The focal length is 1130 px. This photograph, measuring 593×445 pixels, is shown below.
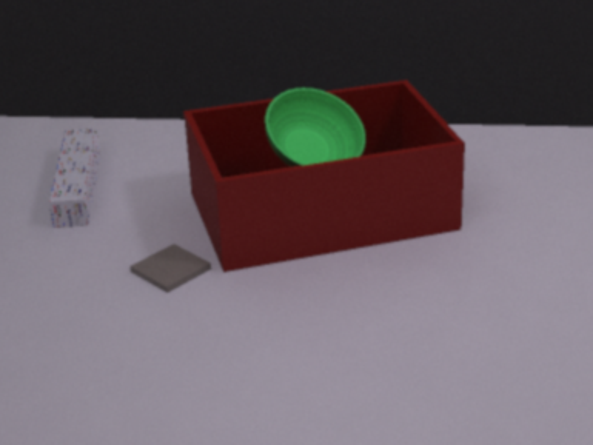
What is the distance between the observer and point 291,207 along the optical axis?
1312mm

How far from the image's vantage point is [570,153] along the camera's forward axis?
61.52 inches

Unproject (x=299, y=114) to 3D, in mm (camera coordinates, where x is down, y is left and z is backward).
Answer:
(-134, -4, -1404)

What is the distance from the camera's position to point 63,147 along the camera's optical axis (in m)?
1.544

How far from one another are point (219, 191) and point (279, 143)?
0.134 metres

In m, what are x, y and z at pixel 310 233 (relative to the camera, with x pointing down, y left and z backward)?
(0.013, -0.016, -1.336)

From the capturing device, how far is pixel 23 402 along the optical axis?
113.9 centimetres

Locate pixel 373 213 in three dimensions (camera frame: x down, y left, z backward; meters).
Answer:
(-0.011, -0.092, -1.347)

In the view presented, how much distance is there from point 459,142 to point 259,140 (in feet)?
0.920

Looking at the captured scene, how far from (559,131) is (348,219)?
444mm

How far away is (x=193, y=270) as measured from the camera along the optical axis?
1322 millimetres

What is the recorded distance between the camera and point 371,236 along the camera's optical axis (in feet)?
4.469

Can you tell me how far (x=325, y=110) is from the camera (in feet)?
4.613

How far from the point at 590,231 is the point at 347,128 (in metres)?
0.326

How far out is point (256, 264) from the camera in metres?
1.337

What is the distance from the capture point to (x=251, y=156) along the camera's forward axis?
1485mm
